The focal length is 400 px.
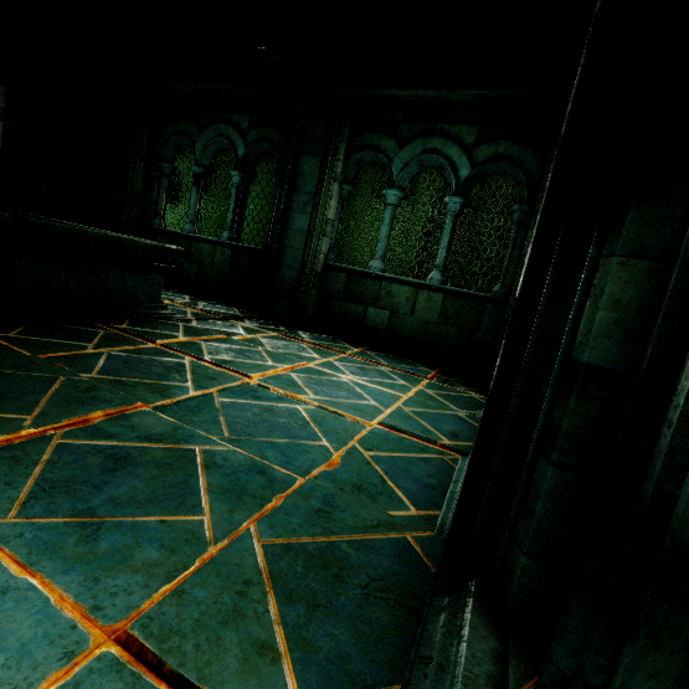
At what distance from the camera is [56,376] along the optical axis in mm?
2503

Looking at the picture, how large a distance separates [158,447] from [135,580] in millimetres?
864

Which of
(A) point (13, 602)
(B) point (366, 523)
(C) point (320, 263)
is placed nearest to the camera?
(A) point (13, 602)

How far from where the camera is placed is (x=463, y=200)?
5574mm

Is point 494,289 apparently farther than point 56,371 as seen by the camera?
Yes

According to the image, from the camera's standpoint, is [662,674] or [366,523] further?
[366,523]

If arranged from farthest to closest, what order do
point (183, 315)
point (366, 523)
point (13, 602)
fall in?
point (183, 315), point (366, 523), point (13, 602)

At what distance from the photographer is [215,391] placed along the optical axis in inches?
118

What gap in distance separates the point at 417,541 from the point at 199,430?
1378 millimetres

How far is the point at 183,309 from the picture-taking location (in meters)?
5.95

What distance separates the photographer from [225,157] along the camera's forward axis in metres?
45.5

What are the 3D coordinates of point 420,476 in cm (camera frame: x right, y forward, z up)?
(44, 236, -77)

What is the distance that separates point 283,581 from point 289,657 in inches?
10.1

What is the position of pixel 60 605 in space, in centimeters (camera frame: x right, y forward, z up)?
(-79, 110, -72)

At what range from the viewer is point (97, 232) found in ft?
13.4

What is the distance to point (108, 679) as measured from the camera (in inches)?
37.6

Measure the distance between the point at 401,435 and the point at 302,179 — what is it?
475 cm

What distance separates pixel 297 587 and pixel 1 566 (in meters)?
0.88

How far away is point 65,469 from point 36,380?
1.04m

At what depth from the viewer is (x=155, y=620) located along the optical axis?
1.09 metres

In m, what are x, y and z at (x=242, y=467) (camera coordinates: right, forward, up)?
(-0.52, 2.01, -0.62)

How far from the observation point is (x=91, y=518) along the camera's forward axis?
1440 millimetres

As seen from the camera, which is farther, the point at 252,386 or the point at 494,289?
the point at 494,289
